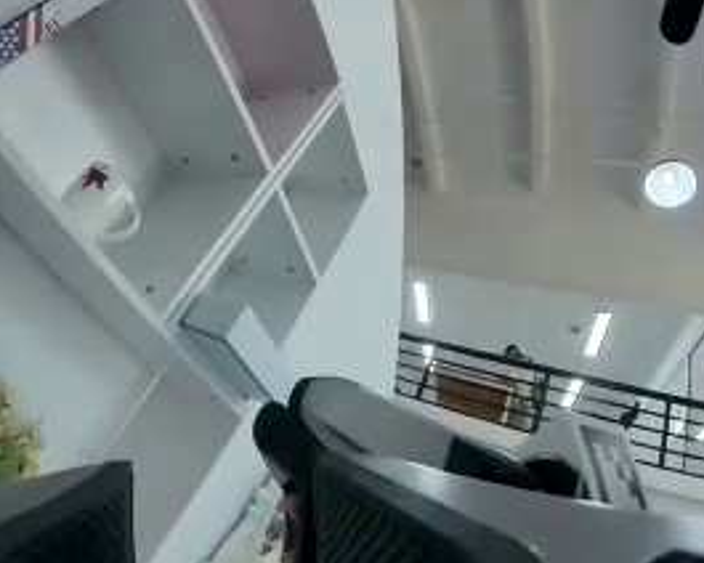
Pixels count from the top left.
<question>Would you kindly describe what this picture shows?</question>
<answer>A tilted view shows a white shelving unit holding a white mug with a dark red leaf design, with dark gripper parts in the foreground and a black railing and ceiling lights in the background.</answer>
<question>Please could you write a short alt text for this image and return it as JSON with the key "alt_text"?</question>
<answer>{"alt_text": "Tilted wrist-camera view of a white shelf with a leaf-patterned mug, beside a black railing and ceiling lights"}</answer>
<question>Given the cup at x=104, y=203 and point x=336, y=205, return the one closer to the camera.</question>
<answer>The cup at x=104, y=203.</answer>
<question>From where this photo was taken, how far away is point x=370, y=250? No need to be exact. Don't use digits.</question>
<answer>One hundred eighty-one centimetres.</answer>
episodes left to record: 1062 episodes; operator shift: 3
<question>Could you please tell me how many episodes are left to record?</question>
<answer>1062 episodes</answer>
<question>Please identify which of point x=551, y=54 and point x=290, y=282 is nearest the camera.</question>
<answer>Point x=290, y=282.</answer>
<question>depth from camera for point x=104, y=33
No need to be exact. Don't use digits.</question>
<answer>Fifty centimetres.</answer>
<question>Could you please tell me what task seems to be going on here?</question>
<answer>Possibly handling items on a shelf</answer>
